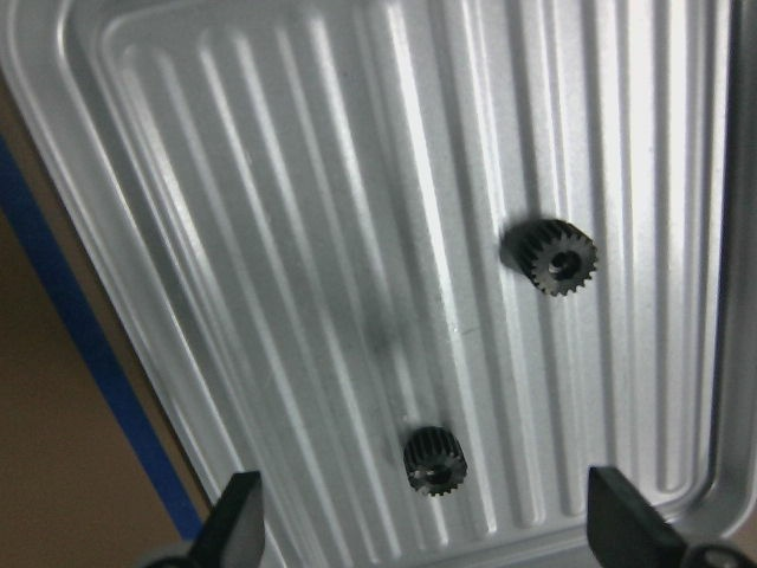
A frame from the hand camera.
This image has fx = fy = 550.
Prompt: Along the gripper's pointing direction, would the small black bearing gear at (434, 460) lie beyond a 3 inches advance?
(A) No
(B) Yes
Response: (A)

